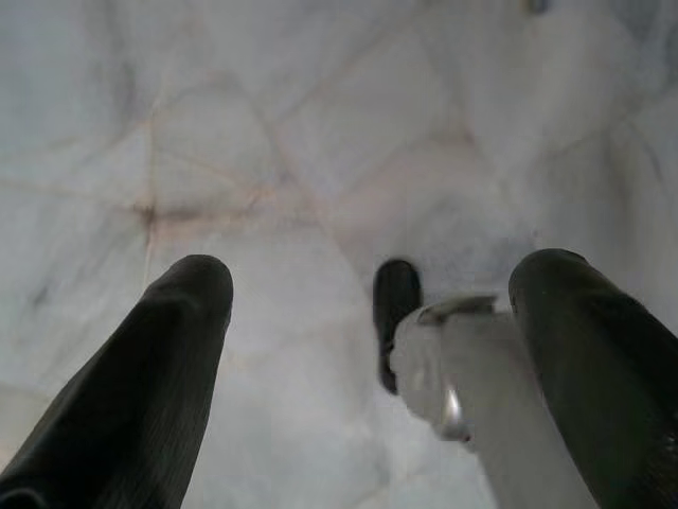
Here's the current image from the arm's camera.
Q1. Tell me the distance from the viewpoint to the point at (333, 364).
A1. The depth is 0.619 meters.

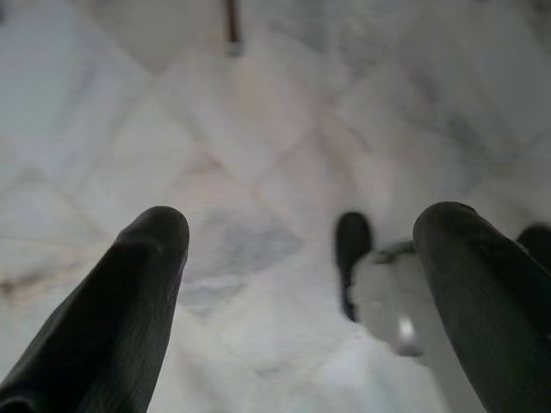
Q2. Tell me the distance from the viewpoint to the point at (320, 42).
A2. The depth is 0.606 meters.

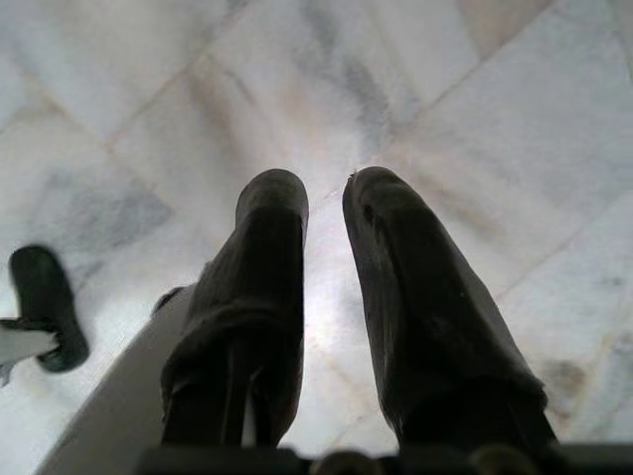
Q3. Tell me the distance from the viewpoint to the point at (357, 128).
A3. The depth is 0.600 meters.

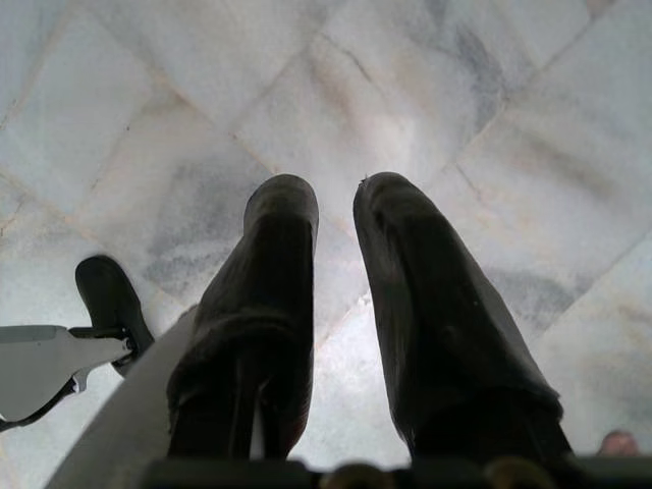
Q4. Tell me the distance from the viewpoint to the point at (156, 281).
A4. The depth is 0.620 meters.

